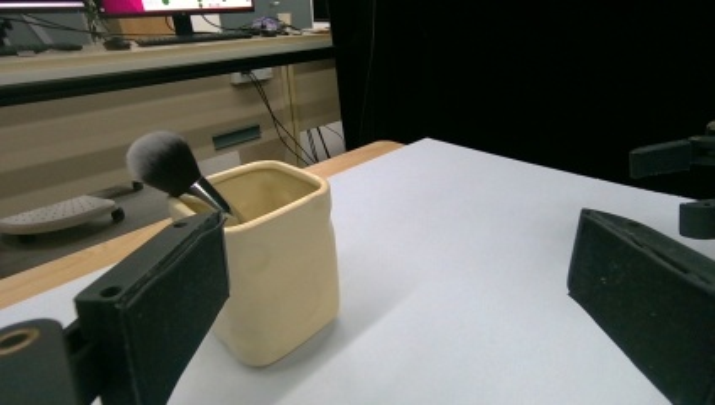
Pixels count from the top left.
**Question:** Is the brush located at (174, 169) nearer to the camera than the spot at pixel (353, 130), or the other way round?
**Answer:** Should be the brush located at (174, 169).

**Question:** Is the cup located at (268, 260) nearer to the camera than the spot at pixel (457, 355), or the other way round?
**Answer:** Should be the cup located at (268, 260).

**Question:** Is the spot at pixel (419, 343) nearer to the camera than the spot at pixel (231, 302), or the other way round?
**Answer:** Should be the spot at pixel (231, 302).

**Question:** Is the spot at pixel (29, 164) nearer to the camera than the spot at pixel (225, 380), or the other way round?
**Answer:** Should be the spot at pixel (225, 380).

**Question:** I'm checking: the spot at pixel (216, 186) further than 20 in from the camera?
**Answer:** no

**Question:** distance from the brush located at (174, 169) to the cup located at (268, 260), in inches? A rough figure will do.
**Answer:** The distance is about 3 in.

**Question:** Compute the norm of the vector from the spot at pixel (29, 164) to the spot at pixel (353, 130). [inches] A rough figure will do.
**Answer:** I'd say 42 in.

